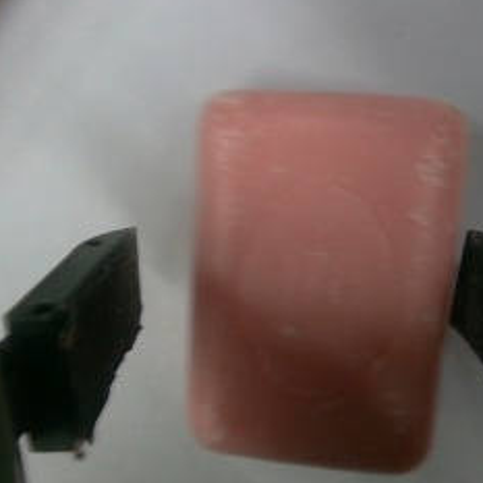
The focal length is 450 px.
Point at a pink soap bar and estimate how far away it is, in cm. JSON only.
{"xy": [334, 168], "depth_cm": 8.4}
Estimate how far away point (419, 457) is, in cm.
9.2
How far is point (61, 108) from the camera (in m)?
0.119
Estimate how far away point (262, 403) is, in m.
0.092
